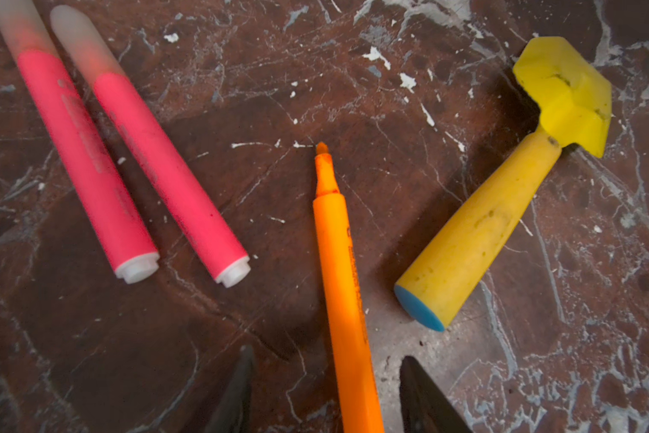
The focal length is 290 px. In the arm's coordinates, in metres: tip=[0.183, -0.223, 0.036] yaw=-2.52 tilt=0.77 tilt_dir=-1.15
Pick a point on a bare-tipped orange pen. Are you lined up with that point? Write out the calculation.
Bare-tipped orange pen: at (343, 274)
Spot straight below the gripper: (310, 358)
Offset right in the image ≈ 0.012 m
Offset up in the image ≈ 0.032 m
Image right, in the arm's axes = (cos(yaw), sin(yaw)) = (cos(-2.52), sin(-2.52)) = (-0.813, -0.582)
Image up, in the arm's axes = (-sin(yaw), cos(yaw)) = (0.582, -0.813)
Move = offset right * image right + offset up * image up = 0.012 * (-0.813, -0.582) + 0.032 * (0.582, -0.813) = (0.009, -0.033) m
Goal = tip + move = (0.183, -0.223) + (0.009, -0.033) = (0.192, -0.256) m
Length of the move = sqrt(0.009^2 + (-0.033)^2) = 0.034 m
Lined up (within 0.02 m)? 0.034 >= 0.02, so no
